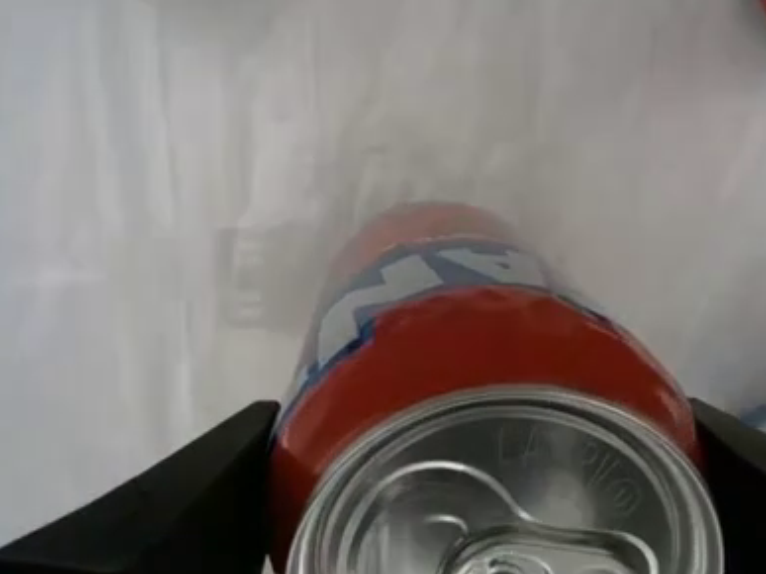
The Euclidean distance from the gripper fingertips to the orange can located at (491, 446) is 1.3 in.
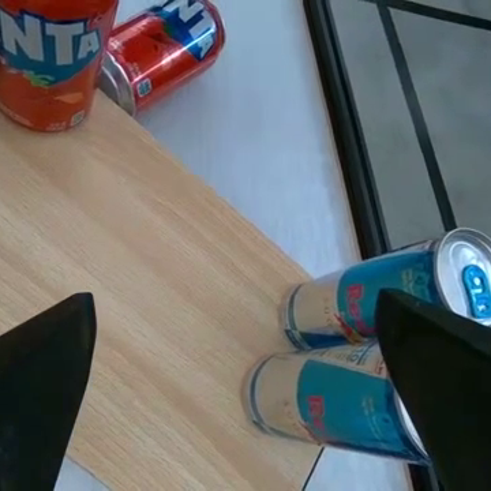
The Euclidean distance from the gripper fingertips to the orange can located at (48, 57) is 7.2 in.
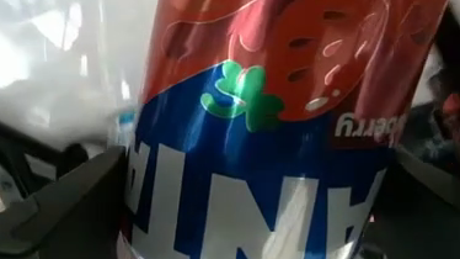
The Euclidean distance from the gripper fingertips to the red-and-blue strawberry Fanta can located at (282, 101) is 1.7 in.
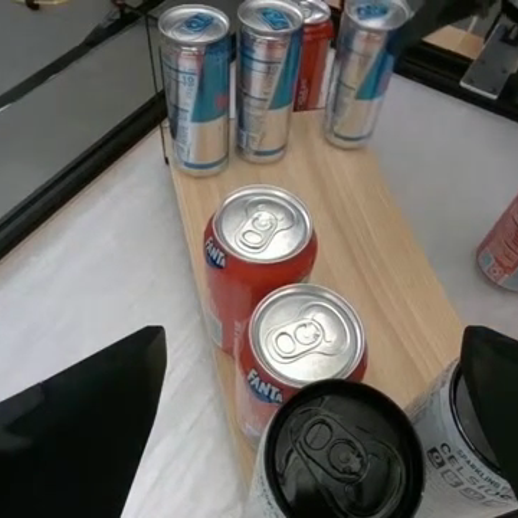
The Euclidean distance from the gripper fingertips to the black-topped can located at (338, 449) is 2.6 in.
